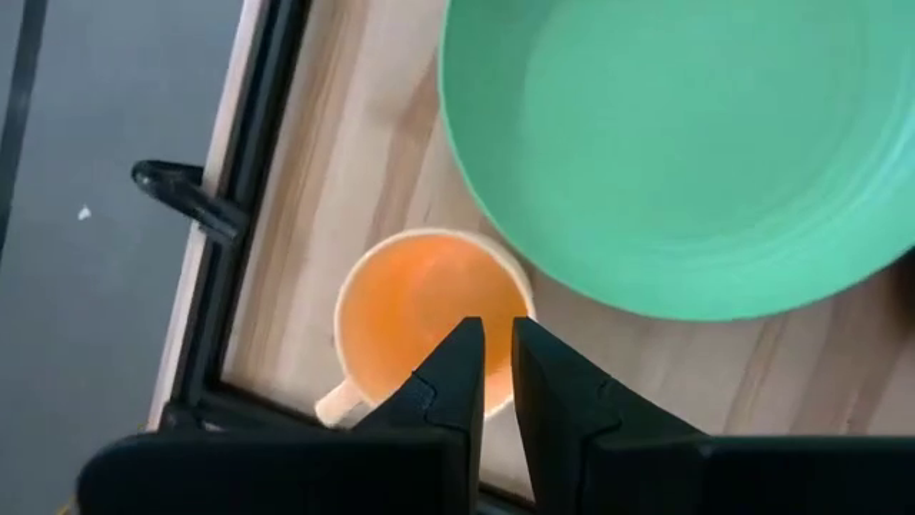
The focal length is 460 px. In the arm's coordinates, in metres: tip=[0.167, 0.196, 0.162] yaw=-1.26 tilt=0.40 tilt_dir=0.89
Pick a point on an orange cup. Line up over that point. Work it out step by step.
Orange cup: at (436, 276)
Where the gripper would land: (543, 289)
Offset right in the image ≈ -0.063 m
Offset up in the image ≈ 0.008 m
Image right, in the arm's axes = (cos(yaw), sin(yaw)) = (cos(-1.26), sin(-1.26)) = (0.306, -0.952)
Image up, in the arm's axes = (-sin(yaw), cos(yaw)) = (0.952, 0.306)
Move = offset right × image right + offset up × image up = -0.063 × (0.306, -0.952) + 0.008 × (0.952, 0.306) = (-0.012, 0.062) m
New position = tip + move = (0.167, 0.196) + (-0.012, 0.062) = (0.155, 0.258) m
Length of the move = √((-0.012)² + 0.062²) = 0.063 m
Already lined up (within 0.02 m)? 0.063 ≥ 0.02, so no
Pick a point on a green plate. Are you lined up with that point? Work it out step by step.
Green plate: at (681, 133)
Where the gripper would land: (543, 289)
Offset right in the image ≈ 0.073 m
Offset up in the image ≈ 0.085 m
Image right, in the arm's axes = (cos(yaw), sin(yaw)) = (cos(-1.26), sin(-1.26)) = (0.306, -0.952)
Image up, in the arm's axes = (-sin(yaw), cos(yaw)) = (0.952, 0.306)
Move = offset right × image right + offset up × image up = 0.073 × (0.306, -0.952) + 0.085 × (0.952, 0.306) = (0.103, -0.043) m
New position = tip + move = (0.167, 0.196) + (0.103, -0.043) = (0.270, 0.153) m
Length of the move = √(0.103² + (-0.043)²) = 0.112 m
Lined up (within 0.02 m)? 0.112 ≥ 0.02, so no
